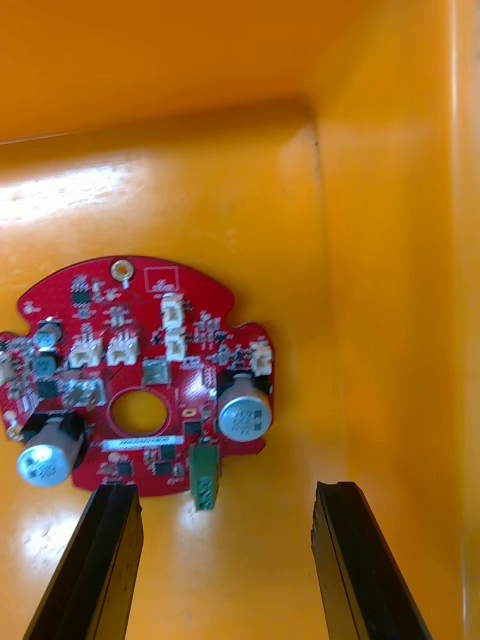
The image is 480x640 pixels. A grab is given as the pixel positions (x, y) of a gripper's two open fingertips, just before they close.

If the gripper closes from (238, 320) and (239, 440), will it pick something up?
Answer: Yes

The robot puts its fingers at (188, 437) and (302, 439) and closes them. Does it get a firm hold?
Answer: No

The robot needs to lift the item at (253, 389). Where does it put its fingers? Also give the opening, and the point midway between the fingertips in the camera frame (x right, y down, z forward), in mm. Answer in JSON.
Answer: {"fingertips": [[182, 386], [308, 377]], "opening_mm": 41, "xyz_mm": [5, 23, 127]}

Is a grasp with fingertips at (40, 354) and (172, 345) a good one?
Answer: No

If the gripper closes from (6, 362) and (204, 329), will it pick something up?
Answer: No

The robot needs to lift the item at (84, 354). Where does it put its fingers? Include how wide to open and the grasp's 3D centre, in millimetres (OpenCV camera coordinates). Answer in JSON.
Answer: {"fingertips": [[94, 307], [118, 392]], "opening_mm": 29, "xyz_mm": [-38, 13, 122]}

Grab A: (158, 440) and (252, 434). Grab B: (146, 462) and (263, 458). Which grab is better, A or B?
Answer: B

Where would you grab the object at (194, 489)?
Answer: [[160, 469], [250, 467]]

